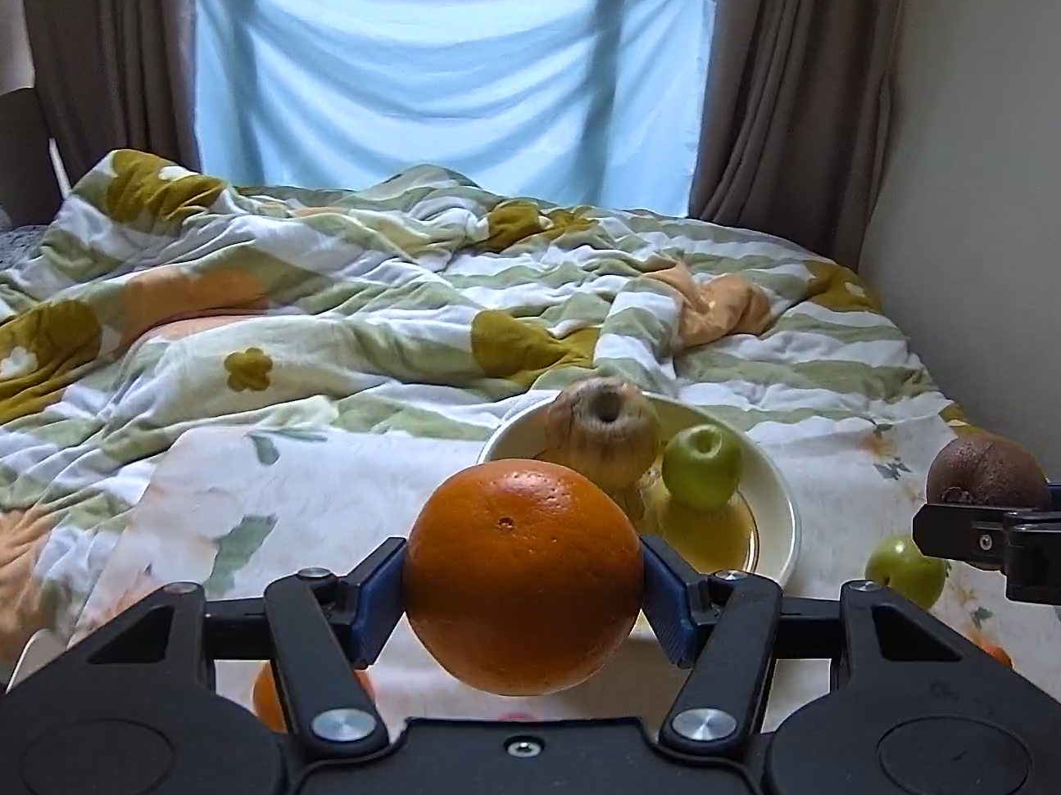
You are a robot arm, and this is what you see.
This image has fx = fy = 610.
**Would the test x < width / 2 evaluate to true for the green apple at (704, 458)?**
no

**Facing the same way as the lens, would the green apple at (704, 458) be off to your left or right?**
right

